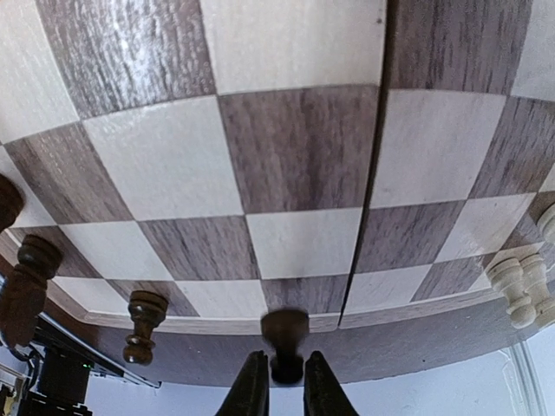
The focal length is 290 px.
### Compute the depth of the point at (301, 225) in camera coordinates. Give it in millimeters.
73 millimeters.

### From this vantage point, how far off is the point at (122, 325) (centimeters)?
12.9 centimeters.

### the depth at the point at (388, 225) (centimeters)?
7.4 centimeters.

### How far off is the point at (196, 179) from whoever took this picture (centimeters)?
6.1 centimeters.

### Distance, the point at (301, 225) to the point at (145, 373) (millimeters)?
422 millimeters.

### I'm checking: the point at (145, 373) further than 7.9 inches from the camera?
Yes.

